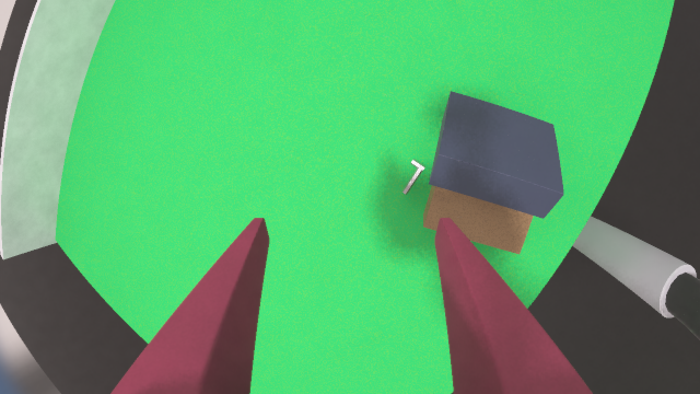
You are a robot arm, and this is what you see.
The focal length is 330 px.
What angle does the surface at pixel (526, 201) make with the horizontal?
44 deg
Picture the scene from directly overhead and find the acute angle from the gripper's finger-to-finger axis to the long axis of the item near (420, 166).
58 deg
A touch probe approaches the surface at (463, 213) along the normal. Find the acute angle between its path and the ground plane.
90 deg
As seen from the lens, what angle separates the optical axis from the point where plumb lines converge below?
15 deg
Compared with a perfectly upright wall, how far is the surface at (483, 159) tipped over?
44 deg
